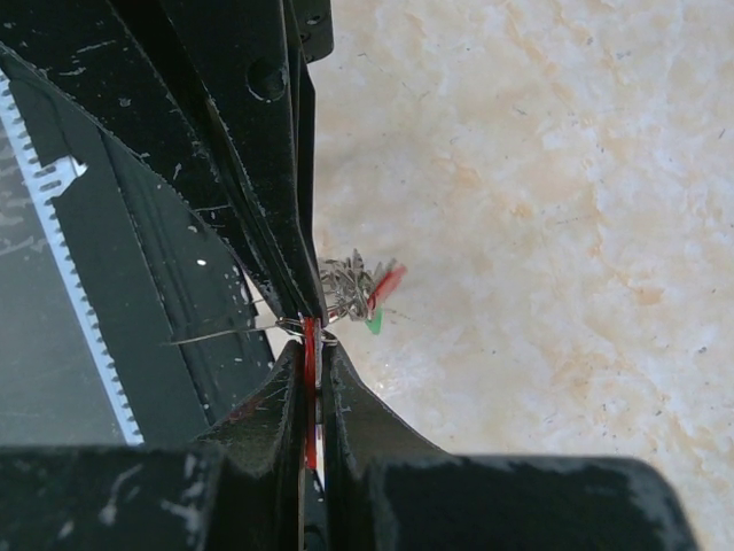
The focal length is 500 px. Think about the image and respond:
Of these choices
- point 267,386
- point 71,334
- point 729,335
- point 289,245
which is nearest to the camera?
point 267,386

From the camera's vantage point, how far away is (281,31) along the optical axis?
3.55 inches

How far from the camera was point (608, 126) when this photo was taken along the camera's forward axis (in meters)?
0.370

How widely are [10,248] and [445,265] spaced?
32.8 cm

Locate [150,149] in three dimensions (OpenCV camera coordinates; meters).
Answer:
(-0.046, -0.027, 0.103)

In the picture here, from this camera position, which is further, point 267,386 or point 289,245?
point 289,245

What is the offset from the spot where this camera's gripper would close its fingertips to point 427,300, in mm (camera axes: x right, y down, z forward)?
(59, -3, 226)

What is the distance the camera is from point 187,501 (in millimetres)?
30

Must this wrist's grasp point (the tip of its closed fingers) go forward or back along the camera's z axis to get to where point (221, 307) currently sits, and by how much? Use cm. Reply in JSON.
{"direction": "forward", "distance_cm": 21.8}

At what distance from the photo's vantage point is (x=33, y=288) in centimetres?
35.7

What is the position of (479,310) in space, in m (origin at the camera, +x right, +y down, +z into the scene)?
(0.083, 0.026, 0.375)

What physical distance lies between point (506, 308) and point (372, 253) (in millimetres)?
108

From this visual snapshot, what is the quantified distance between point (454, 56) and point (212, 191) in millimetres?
302

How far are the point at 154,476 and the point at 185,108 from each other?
3.33 inches

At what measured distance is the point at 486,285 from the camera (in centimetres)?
37.4

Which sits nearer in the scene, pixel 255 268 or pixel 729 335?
pixel 255 268

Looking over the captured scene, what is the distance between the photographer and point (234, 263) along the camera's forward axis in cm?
36.5

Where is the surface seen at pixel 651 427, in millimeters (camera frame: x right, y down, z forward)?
(214, 115, 386)

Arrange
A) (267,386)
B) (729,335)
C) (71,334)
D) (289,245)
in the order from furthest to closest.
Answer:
(729,335) > (71,334) > (289,245) > (267,386)

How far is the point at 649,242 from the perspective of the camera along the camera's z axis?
377mm

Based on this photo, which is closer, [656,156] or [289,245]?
[289,245]

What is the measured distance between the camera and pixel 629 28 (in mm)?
366

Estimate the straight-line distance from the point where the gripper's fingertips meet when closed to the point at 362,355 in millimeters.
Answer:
230

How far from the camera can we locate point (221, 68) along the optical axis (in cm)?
9.2

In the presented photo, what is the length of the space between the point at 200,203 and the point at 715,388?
1.364 feet

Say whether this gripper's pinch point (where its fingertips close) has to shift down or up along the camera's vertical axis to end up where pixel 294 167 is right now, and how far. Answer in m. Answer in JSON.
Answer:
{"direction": "up", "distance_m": 0.047}

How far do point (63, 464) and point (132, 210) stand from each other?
0.368m
